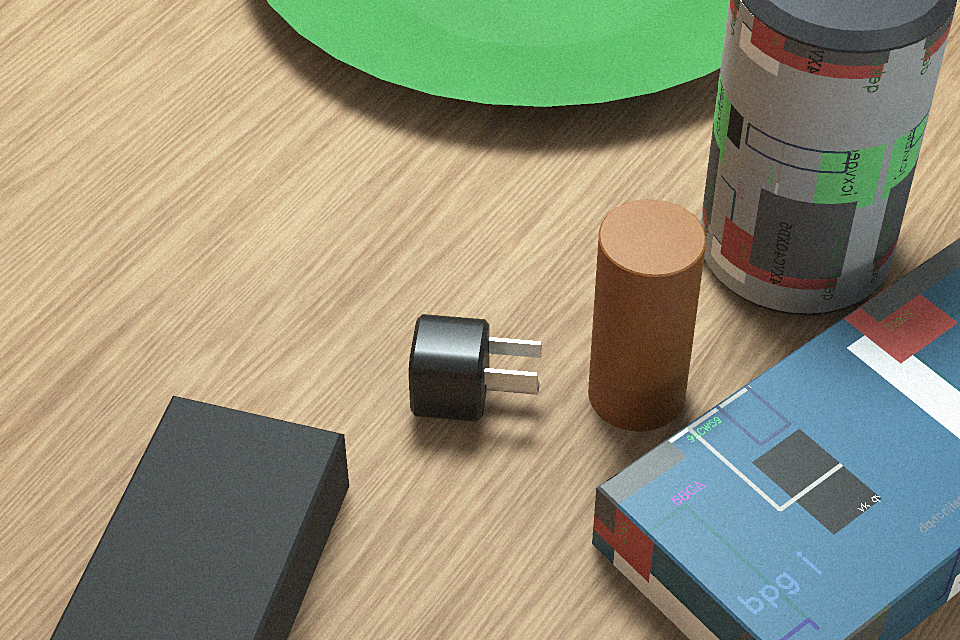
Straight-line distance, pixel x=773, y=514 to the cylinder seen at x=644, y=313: 2.7 inches.
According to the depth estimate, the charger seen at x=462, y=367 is 21.7 inches from the camera.
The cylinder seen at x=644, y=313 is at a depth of 20.8 inches.
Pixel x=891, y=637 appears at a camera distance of 20.2 inches.
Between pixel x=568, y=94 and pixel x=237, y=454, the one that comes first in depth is pixel x=237, y=454.
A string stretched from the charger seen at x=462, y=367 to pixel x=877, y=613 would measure 5.7 inches.
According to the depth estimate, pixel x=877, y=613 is 19.3 inches from the camera.
